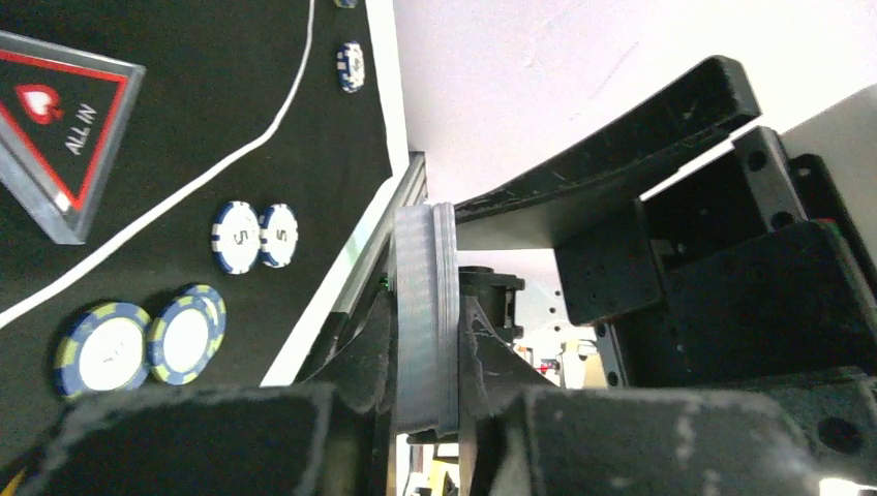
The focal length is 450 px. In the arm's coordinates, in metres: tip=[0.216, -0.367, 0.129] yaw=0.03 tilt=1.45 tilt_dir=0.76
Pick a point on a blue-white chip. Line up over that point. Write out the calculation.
Blue-white chip: pixel (98, 357)
Spot straight below the gripper: (434, 301)
Error right in the image: about -0.012 m
Error up in the image: about -0.023 m
Image right, in the arm's axes = (cos(yaw), sin(yaw)) = (cos(0.03), sin(0.03)) = (1.000, 0.030)
Image up, in the arm's axes = (-sin(yaw), cos(yaw)) = (-0.030, 1.000)
Move = error right * image right + error up * image up = -0.012 * (1.000, 0.030) + (-0.023) * (-0.030, 1.000) = (-0.011, -0.023) m
Goal = tip + move = (0.216, -0.367) + (-0.011, -0.023) = (0.205, -0.390) m
Distance to move = sqrt((-0.011)^2 + (-0.023)^2) = 0.025 m
Lined up already (within 0.02 m)? 0.025 >= 0.02, so no
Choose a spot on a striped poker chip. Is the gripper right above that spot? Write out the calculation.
Striped poker chip: pixel (352, 59)
Spot straight below the gripper: (434, 301)
Error right in the image: about 0.242 m, ignoring height (the point only appears left of the landing spot because of the viewpoint)
Error up in the image: about 0.142 m
Image right, in the arm's axes = (cos(yaw), sin(yaw)) = (cos(0.03), sin(0.03)) = (1.000, 0.030)
Image up, in the arm's axes = (-sin(yaw), cos(yaw)) = (-0.030, 1.000)
Move = error right * image right + error up * image up = 0.242 * (1.000, 0.030) + 0.142 * (-0.030, 1.000) = (0.238, 0.149) m
Goal = tip + move = (0.216, -0.367) + (0.238, 0.149) = (0.454, -0.218) m
Distance to move = sqrt(0.238^2 + 0.149^2) = 0.281 m
Lined up (within 0.02 m)? 0.281 >= 0.02, so no
